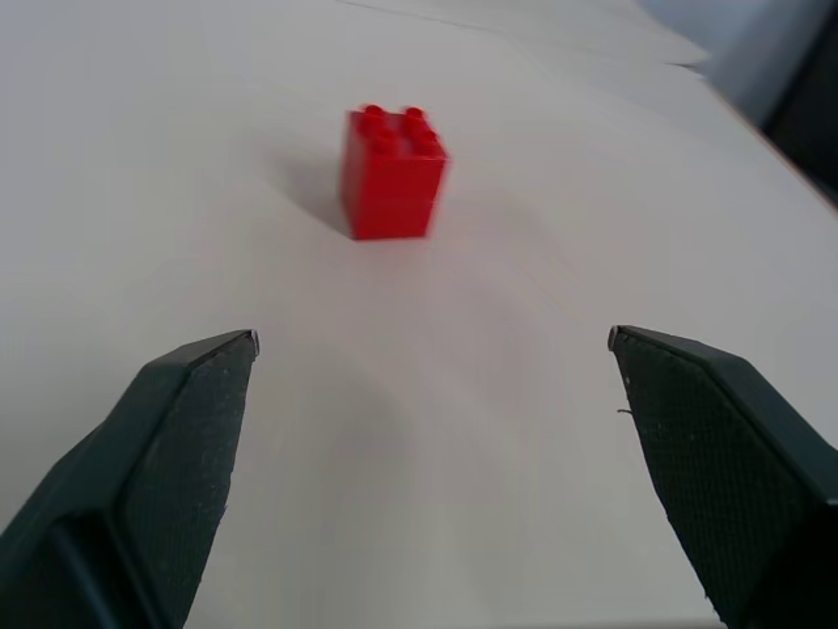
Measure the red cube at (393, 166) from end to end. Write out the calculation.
Real size ≈ 4.7 cm
Edge pixels: (389, 237), (397, 114)
Size in pixels = √((397 - 389)² + (237 - 114)²) = 123 px
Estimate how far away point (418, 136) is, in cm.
18.5
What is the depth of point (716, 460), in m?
0.069
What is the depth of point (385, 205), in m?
0.190
